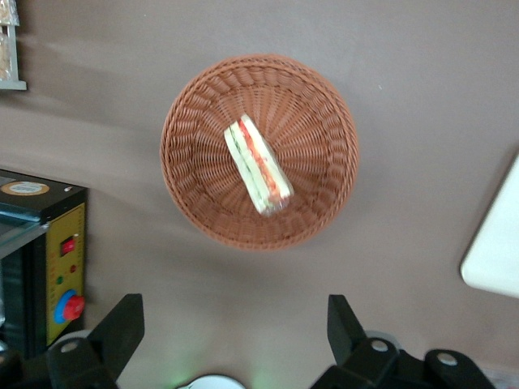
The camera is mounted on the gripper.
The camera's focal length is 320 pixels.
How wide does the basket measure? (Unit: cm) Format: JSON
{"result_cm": 29.1}
